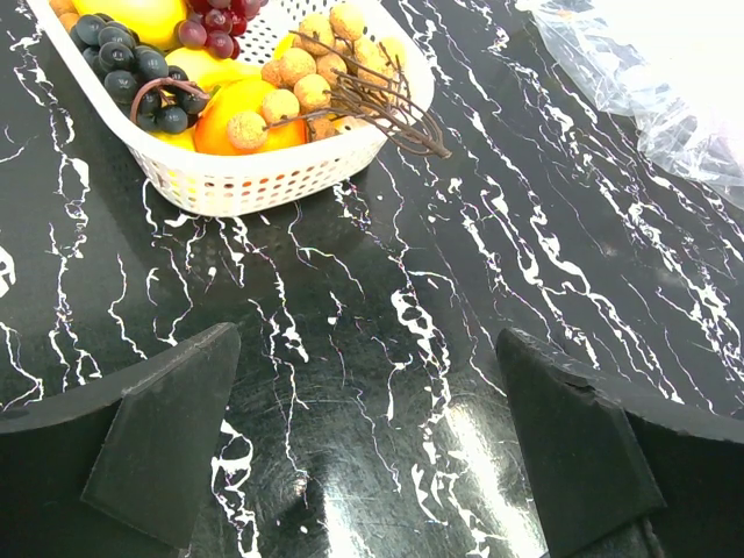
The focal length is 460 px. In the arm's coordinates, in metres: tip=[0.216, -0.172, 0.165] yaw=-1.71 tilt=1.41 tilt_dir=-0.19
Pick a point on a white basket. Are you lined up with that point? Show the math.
White basket: pixel (207, 185)
Going straight down, the gripper lands at: (298, 440)
Error right in the picture ≈ -0.077 m
Error up in the picture ≈ 0.135 m
Picture right, in the arm's axes = (cos(yaw), sin(yaw)) = (cos(-1.71), sin(-1.71)) = (-0.139, -0.990)
Picture up, in the arm's axes = (-sin(yaw), cos(yaw)) = (0.990, -0.139)
Move = error right × picture right + error up × picture up = -0.077 × (-0.139, -0.990) + 0.135 × (0.990, -0.139) = (0.144, 0.057) m
Target = tip + move = (0.216, -0.172) + (0.144, 0.057) = (0.360, -0.115) m
Length of the move = √(0.144² + 0.057²) = 0.155 m
Lined up (within 0.02 m)? 0.155 ≥ 0.02, so no
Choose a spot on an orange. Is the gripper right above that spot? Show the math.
Orange: pixel (236, 98)
Going straight down, the gripper lands at: (298, 440)
Error right in the picture ≈ -0.070 m
Error up in the picture ≈ 0.192 m
Picture right, in the arm's axes = (cos(yaw), sin(yaw)) = (cos(-1.71), sin(-1.71)) = (-0.139, -0.990)
Picture up, in the arm's axes = (-sin(yaw), cos(yaw)) = (0.990, -0.139)
Move = error right × picture right + error up × picture up = -0.070 × (-0.139, -0.990) + 0.192 × (0.990, -0.139) = (0.200, 0.043) m
Target = tip + move = (0.216, -0.172) + (0.200, 0.043) = (0.416, -0.129) m
Length of the move = √(0.200² + 0.043²) = 0.205 m
Lined up (within 0.02 m)? 0.205 ≥ 0.02, so no
